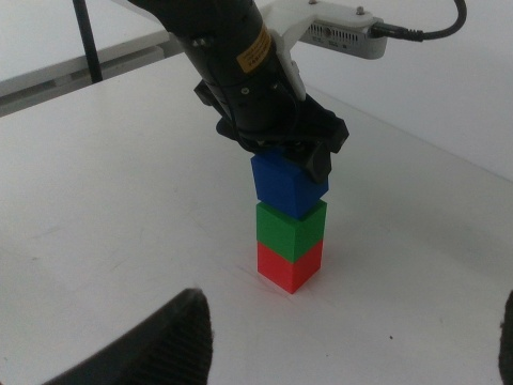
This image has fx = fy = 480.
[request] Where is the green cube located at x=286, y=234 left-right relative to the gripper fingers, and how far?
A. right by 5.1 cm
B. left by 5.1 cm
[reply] B. left by 5.1 cm
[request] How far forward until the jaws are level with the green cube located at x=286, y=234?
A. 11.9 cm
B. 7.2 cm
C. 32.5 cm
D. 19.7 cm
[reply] C. 32.5 cm
